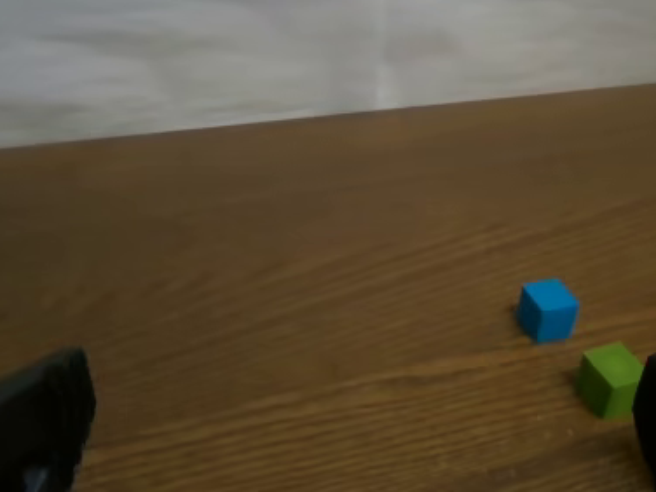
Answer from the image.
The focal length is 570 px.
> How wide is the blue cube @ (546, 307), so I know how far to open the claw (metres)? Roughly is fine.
0.04 metres wide.
